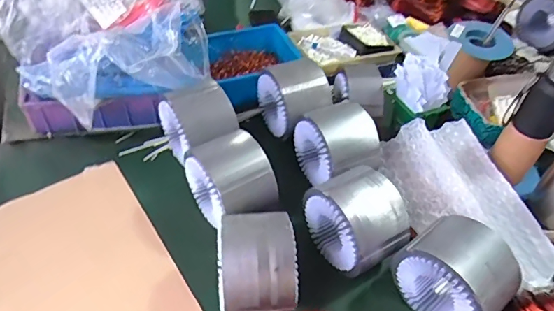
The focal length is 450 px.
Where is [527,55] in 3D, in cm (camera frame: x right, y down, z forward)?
(67.6, -26.9, 121.8)

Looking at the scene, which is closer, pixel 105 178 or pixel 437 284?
pixel 437 284

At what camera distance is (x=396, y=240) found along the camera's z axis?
0.710m

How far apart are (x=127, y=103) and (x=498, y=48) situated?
864 mm

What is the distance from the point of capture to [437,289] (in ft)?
2.145

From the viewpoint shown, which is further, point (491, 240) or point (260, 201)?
point (260, 201)

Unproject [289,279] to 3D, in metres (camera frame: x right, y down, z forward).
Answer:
(0.018, 0.170, 0.615)

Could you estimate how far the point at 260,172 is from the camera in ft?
2.448

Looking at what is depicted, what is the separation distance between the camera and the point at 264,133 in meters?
1.032

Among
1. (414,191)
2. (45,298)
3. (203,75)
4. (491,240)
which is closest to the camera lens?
(491,240)

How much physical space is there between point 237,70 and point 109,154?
367 mm

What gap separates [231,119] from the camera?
2.844ft

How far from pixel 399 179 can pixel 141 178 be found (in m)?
0.521

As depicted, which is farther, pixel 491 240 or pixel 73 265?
pixel 73 265

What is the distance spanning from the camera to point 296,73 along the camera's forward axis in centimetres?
95.7

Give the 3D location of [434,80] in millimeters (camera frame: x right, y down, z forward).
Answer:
(304, -145, 871)

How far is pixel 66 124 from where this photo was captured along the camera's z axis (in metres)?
0.972

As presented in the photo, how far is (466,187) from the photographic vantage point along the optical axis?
32.65 inches

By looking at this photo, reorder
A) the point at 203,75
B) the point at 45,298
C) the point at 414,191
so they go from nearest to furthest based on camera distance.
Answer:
the point at 45,298 → the point at 414,191 → the point at 203,75

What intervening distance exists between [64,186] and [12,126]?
211 millimetres

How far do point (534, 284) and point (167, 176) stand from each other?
71.3cm

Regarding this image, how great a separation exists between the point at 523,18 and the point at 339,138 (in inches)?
36.78

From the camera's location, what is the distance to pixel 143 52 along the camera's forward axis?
83.0cm
